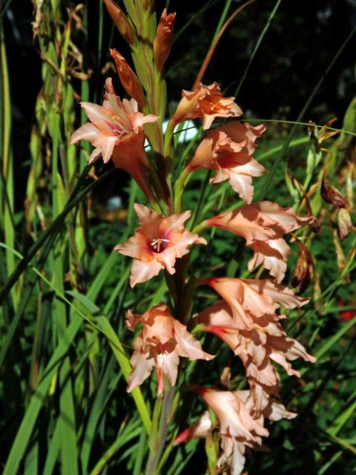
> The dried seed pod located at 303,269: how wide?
12 mm
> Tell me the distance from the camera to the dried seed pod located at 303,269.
682 mm
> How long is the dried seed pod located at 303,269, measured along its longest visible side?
32 mm
